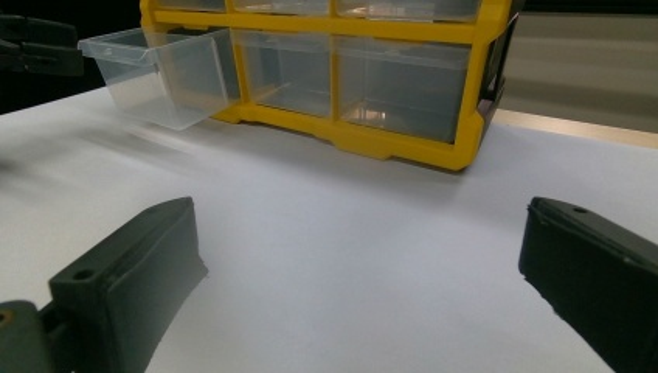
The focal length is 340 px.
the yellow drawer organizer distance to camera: 23.2 centimetres.
